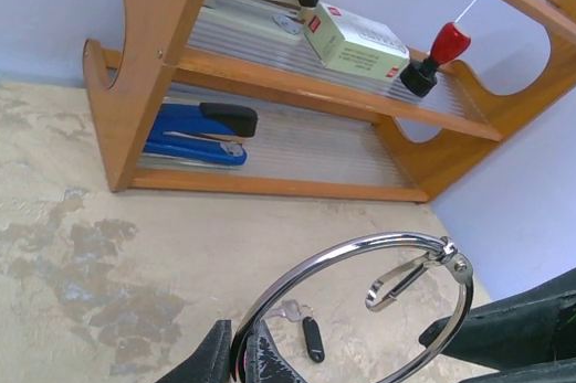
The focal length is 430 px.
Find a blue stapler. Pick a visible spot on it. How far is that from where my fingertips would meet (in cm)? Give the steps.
Where the fingertips would meet: at (241, 330), depth ≈ 14.8 cm
Blue stapler: at (185, 131), depth ≈ 45.0 cm
Forward = object depth - fingertip depth = 45.0 - 14.8 = 30.2 cm
Right of the fingertips ≈ -7.6 cm
Down from the fingertips ≈ -15.7 cm
Total distance = sqrt(forward^2 + right^2 + down^2) = sqrt(30.2^2 + (-7.6)^2 + (-15.7)^2) = 34.9 cm
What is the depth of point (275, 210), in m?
0.51
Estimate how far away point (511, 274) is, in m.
0.65
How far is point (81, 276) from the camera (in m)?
0.35
